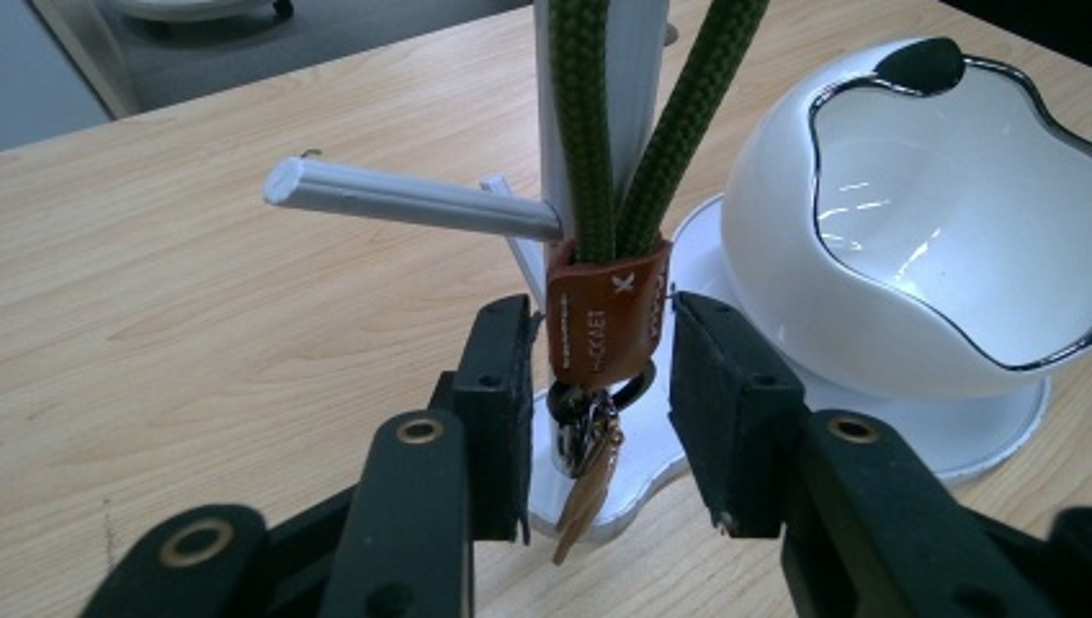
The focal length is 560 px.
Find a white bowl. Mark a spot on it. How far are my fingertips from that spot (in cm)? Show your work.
Where the fingertips would meet: at (594, 346), depth ~ 11.4 cm
White bowl: at (907, 212), depth ~ 25.0 cm
Forward = object depth - fingertip depth = 25.0 - 11.4 = 13.6 cm
Right of the fingertips ~ 15.3 cm
Down from the fingertips ~ -5.1 cm
Total distance = sqrt(forward**2 + right**2 + down**2) = sqrt(13.6**2 + 15.3**2 + (-5.1)**2) = 21.1 cm
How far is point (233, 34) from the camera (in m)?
1.631
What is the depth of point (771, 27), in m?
0.441
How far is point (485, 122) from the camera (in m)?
0.359
